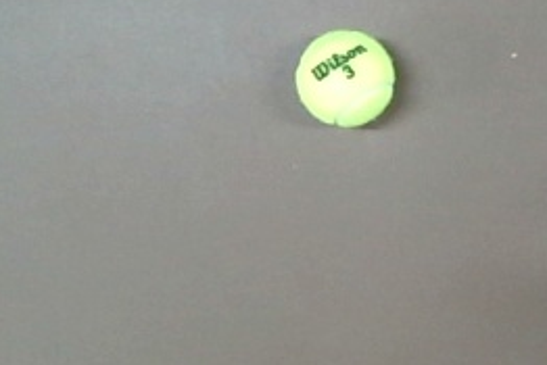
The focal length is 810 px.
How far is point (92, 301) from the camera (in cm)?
63.3
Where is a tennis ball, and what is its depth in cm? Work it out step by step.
Pixel: (345, 71)
Edge pixels: (297, 78), (393, 78)
Apparent size = 393 - 297 = 96 px
Physical size: about 6.6 cm
Depth = focal length * physical size / apparent size = 810 * 6.6 / 96 = 55.7 cm
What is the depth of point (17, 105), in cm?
63.1
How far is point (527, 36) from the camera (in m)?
0.598
